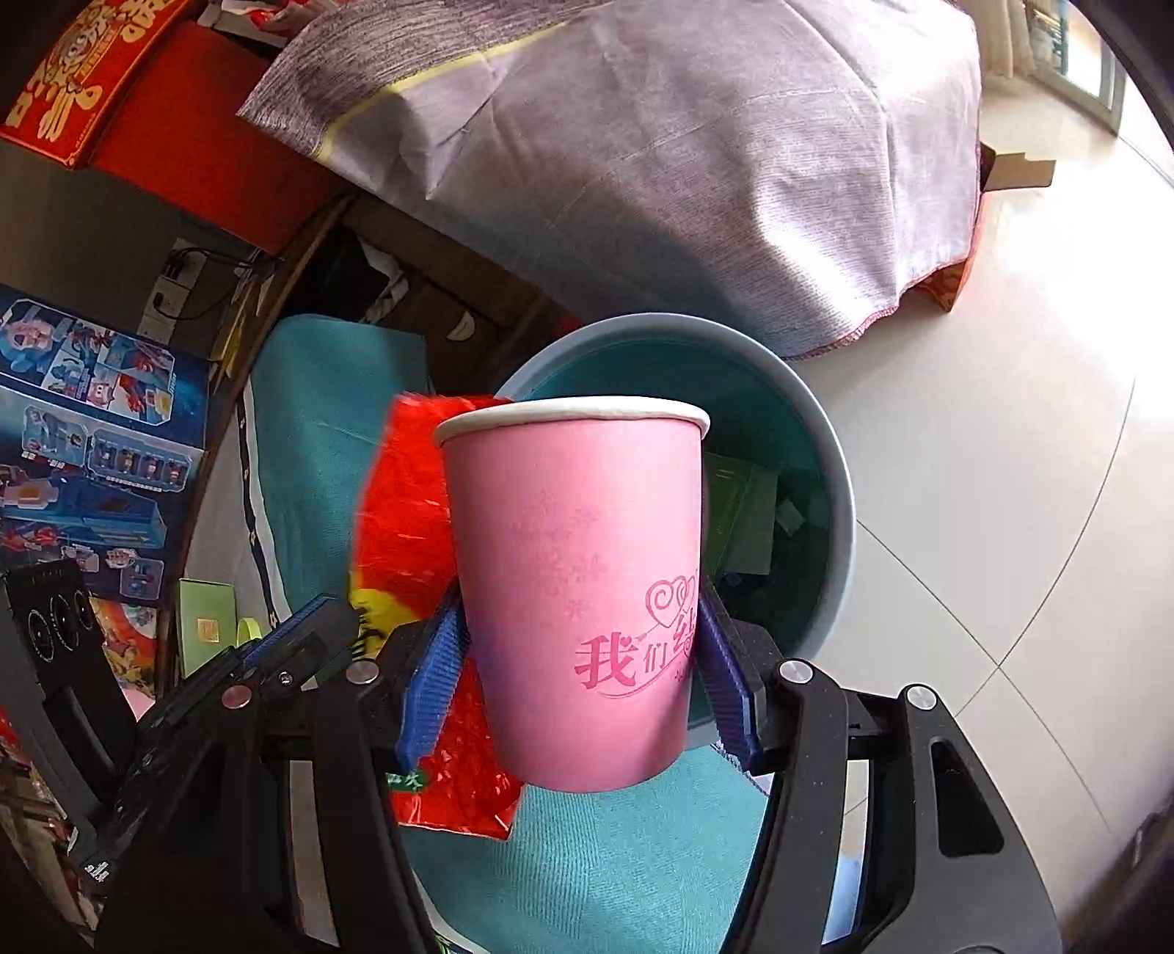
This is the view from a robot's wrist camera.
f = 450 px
Operator: How much is the width of the pink cup at (572, 498)? I need it in meters.
Robot: 0.05m.
Operator: Looking at this photo, what's the depth of the pink cup at (572, 498)? I need it in meters.
Robot: 0.08m.
